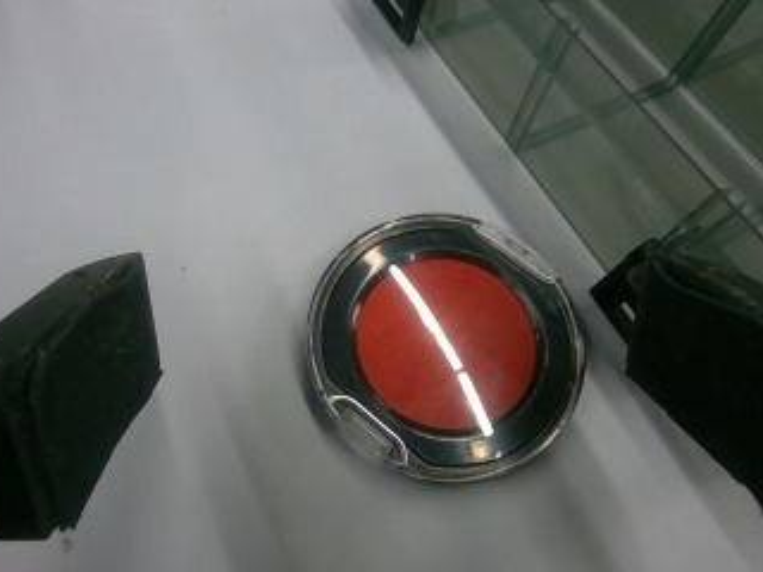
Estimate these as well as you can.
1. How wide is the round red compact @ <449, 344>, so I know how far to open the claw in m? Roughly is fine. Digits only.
0.06
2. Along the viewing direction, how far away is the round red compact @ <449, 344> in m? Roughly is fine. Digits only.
0.12
